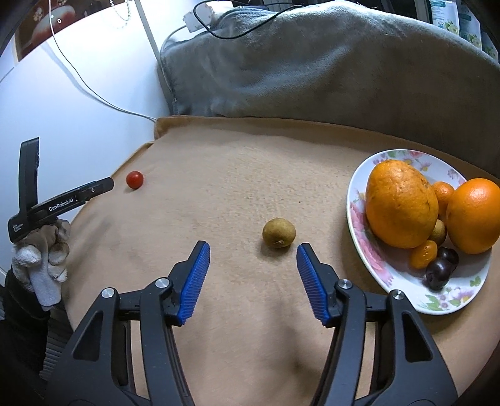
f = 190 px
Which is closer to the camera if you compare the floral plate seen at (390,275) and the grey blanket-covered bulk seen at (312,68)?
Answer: the floral plate
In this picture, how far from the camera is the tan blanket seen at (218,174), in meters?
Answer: about 0.260 m
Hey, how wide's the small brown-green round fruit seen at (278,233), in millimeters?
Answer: about 28 mm
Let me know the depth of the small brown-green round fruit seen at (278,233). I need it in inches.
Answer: about 6.1 in
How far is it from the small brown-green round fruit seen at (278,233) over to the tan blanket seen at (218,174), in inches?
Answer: about 5.5 in
